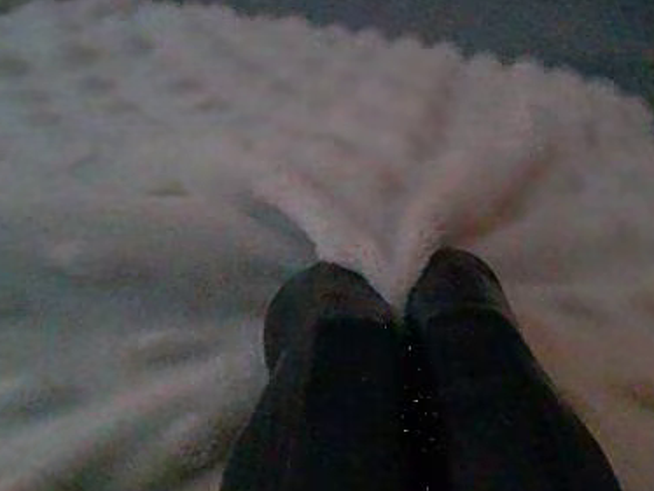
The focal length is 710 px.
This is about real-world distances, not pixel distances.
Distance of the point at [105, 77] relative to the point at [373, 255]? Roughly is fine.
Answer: 11 centimetres.
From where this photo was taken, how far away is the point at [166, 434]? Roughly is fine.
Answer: 9 centimetres.
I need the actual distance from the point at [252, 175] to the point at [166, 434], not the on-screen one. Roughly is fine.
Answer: 5 centimetres.
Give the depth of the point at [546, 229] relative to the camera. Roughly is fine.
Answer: 13 centimetres.
